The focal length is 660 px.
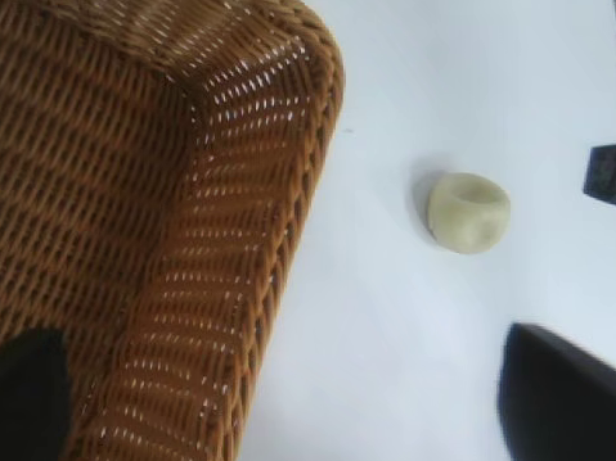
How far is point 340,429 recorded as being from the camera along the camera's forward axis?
0.44 metres

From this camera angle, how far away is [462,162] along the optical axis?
1.734 ft

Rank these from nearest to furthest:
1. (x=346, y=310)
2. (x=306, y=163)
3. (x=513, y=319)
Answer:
(x=306, y=163) → (x=346, y=310) → (x=513, y=319)

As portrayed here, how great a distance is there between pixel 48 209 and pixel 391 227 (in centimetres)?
24.6

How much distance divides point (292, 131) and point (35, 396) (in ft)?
0.77

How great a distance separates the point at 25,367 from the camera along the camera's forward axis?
0.328 feet

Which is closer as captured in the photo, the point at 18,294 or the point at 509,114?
the point at 18,294

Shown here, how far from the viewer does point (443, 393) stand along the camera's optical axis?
498 mm

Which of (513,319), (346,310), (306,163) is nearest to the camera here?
(306,163)

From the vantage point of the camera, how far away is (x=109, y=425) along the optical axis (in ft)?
1.03

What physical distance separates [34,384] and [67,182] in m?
0.24

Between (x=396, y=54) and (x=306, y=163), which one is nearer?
(x=306, y=163)

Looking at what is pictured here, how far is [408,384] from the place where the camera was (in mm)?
477

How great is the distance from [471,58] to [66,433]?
49.5 cm

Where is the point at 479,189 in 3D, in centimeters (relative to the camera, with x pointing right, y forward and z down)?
(12.7, 49.6, -3.0)

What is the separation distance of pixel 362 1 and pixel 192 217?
0.23 metres

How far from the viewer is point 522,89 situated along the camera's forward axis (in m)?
0.58

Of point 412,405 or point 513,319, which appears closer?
point 412,405

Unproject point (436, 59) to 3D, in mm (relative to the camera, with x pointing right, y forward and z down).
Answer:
(99, 518, -132)

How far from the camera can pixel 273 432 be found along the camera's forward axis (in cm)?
40.6

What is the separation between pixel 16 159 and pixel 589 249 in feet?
1.68

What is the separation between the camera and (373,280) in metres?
0.46

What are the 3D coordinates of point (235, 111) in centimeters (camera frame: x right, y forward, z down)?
(-3.9, 35.8, -6.5)
